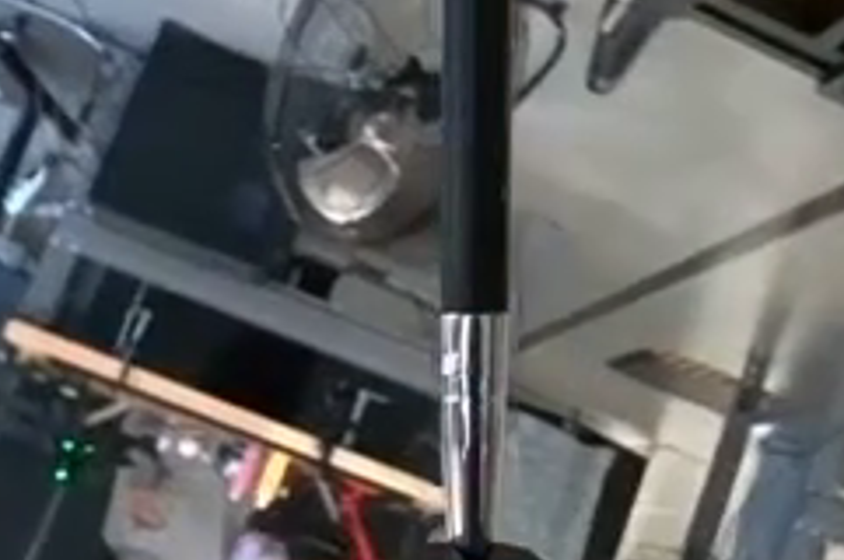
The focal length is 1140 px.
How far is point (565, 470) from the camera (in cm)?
478.4
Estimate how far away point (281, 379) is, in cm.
305.3
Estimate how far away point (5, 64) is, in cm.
309.2
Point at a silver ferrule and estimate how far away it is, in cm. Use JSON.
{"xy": [471, 337], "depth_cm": 10.2}
